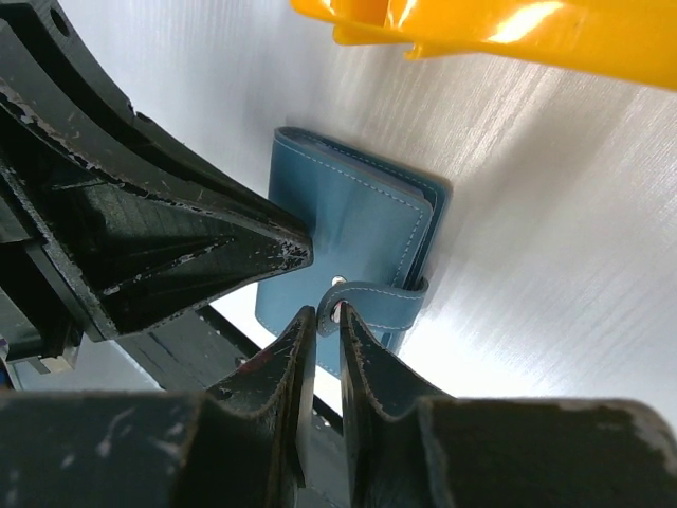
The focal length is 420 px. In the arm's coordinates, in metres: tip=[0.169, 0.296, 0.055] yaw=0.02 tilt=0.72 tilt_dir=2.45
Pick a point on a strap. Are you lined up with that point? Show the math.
Strap: pixel (386, 307)
Spot straight below the gripper: (351, 295)
Offset right in the image ≈ 0.011 m
Offset up in the image ≈ -0.006 m
Image right, in the arm's axes = (cos(yaw), sin(yaw)) = (cos(0.02), sin(0.02)) = (1.000, 0.020)
Image up, in the arm's axes = (-sin(yaw), cos(yaw)) = (-0.020, 1.000)
Move = offset right × image right + offset up × image up = 0.011 × (1.000, 0.020) + (-0.006) × (-0.020, 1.000) = (0.011, -0.006) m
New position = tip + move = (0.169, 0.296) + (0.011, -0.006) = (0.180, 0.290) m
Distance to move = √(0.011² + (-0.006)²) = 0.013 m
Lined up (within 0.02 m)? 0.013 < 0.02, so yes
